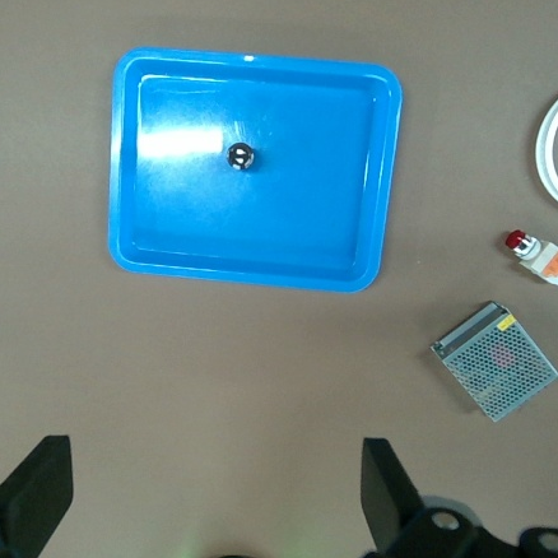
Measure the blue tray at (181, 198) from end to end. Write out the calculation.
Real size ≈ 33.5 cm
Opposite edges: (110, 158), (391, 181)
Size in the image = √((391 − 110)² + (181 − 158)²) = 282 px
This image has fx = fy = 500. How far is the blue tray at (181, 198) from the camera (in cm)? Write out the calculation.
Distance = focal length × real size ÷ size in the image = 500 × 33.5 ÷ 282 = 59.4 cm
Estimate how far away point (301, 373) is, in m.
0.656
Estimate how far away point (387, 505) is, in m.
0.120
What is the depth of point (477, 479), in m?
0.672
